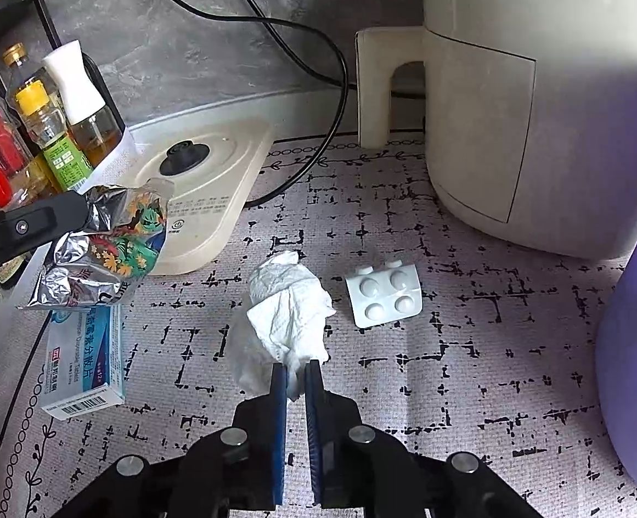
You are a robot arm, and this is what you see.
The range from the camera to the spot at pixel (x=358, y=397) is 17 centimeters.
The range from the camera to the crumpled white tissue at pixel (x=287, y=314) is 12 centimeters.
The depth of the crinkled silver foil wrapper at pixel (x=100, y=248) is 13 centimeters.
The estimated depth of the spot at pixel (x=209, y=478) from the camera is 6 centimeters.
The scene depth at the spot at pixel (x=334, y=179) is 30 centimeters.
